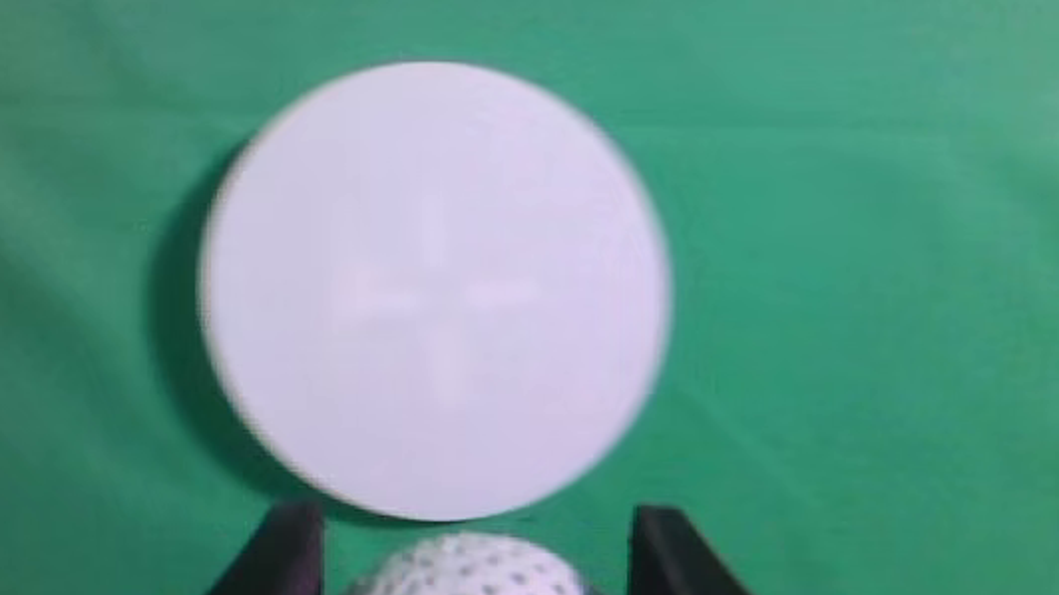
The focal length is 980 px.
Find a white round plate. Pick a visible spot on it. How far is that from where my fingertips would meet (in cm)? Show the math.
Where the fingertips would meet: at (484, 587), depth ~ 12.0 cm
White round plate: at (436, 263), depth ~ 25.8 cm
Forward = object depth - fingertip depth = 25.8 - 12.0 = 13.8 cm
Right of the fingertips ~ -1.0 cm
Down from the fingertips ~ -4.9 cm
Distance = sqrt(forward**2 + right**2 + down**2) = sqrt(13.8**2 + (-1.0)**2 + (-4.9)**2) = 14.7 cm
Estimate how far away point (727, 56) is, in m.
0.26
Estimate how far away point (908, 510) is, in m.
0.26
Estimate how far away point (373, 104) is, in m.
0.25
